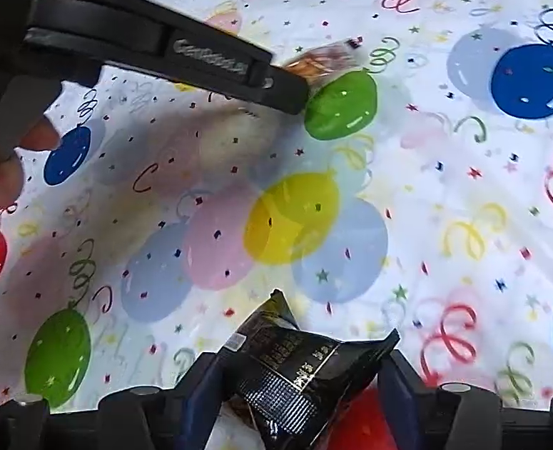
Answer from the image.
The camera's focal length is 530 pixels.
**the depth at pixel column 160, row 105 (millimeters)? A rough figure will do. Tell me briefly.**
It's 313 mm away.

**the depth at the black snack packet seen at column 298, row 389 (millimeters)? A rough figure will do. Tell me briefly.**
It's 133 mm away.

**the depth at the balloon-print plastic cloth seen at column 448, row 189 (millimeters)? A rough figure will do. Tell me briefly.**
It's 215 mm away.

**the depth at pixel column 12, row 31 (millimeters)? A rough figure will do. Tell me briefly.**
It's 125 mm away.

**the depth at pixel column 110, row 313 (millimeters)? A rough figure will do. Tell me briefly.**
It's 247 mm away.

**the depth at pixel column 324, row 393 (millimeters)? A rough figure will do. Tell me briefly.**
It's 132 mm away.

